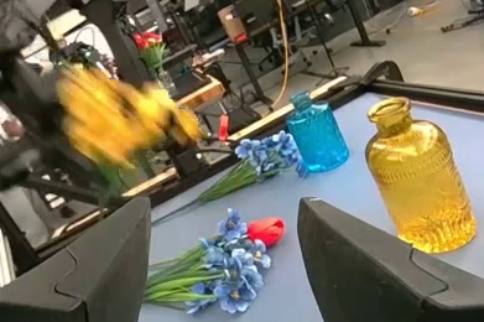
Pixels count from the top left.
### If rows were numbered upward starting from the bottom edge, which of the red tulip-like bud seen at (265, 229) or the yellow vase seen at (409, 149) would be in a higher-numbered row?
the yellow vase

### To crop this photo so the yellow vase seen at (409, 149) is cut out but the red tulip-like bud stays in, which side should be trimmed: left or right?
right

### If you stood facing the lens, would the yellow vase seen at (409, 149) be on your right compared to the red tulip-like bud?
no

